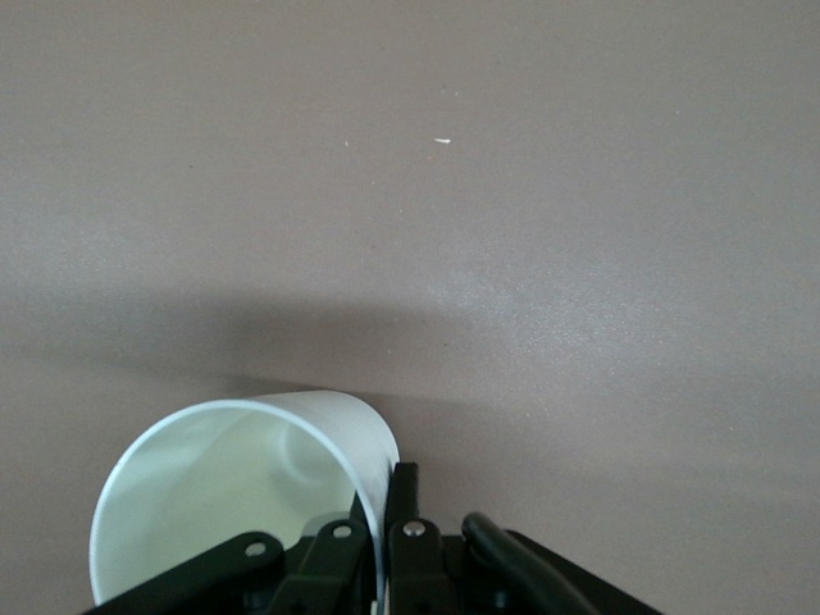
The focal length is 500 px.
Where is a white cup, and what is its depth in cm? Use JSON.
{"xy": [272, 464], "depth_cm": 18.9}
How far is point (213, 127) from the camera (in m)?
0.200
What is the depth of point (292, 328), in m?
0.197
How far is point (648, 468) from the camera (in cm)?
19.2
